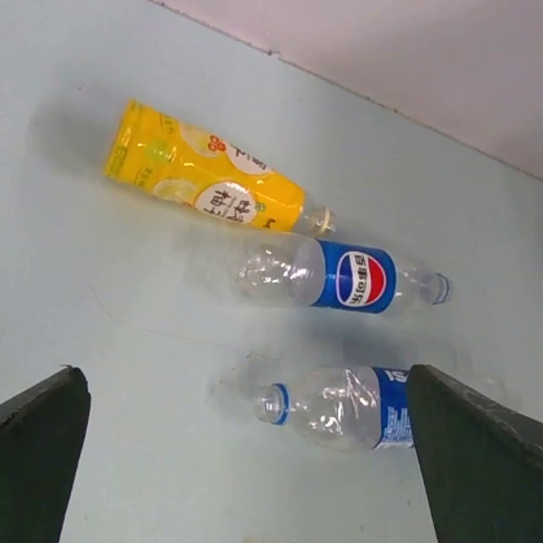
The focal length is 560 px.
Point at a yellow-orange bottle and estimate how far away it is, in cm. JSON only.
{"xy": [176, 161], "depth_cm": 43.9}
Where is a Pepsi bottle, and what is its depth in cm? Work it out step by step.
Position in the image: (283, 268)
Edge pixels: (327, 306), (333, 241)
Apparent span = sqrt((333 - 327)^2 + (306 - 241)^2) = 65 px
Physical span ≈ 5.5 cm
Depth = focal length * physical span / apparent span = 560 * 5.5 / 65 = 47.4 cm
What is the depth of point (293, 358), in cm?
47.1
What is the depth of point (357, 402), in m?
0.42
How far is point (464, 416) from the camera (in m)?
0.11
